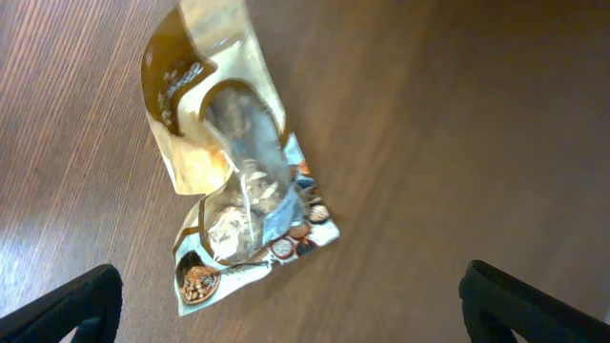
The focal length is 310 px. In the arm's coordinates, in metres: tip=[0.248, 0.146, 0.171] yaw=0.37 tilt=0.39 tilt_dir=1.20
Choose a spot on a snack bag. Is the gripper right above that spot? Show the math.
Snack bag: pixel (259, 222)
Going straight down, the gripper lands at: (254, 186)
Error right in the picture ≈ 0.003 m
Error up in the picture ≈ -0.027 m
Picture right, in the arm's axes = (cos(yaw), sin(yaw)) = (cos(0.37), sin(0.37)) = (0.932, 0.362)
Picture up, in the arm's axes = (-sin(yaw), cos(yaw)) = (-0.362, 0.932)
Move = error right × picture right + error up × picture up = 0.003 × (0.932, 0.362) + (-0.027) × (-0.362, 0.932) = (0.013, -0.024) m
Target = tip + move = (0.248, 0.146) + (0.013, -0.024) = (0.261, 0.122) m
Distance to move = √(0.013² + (-0.024)²) = 0.027 m
Lined up (within 0.02 m)? 0.027 ≥ 0.02, so no
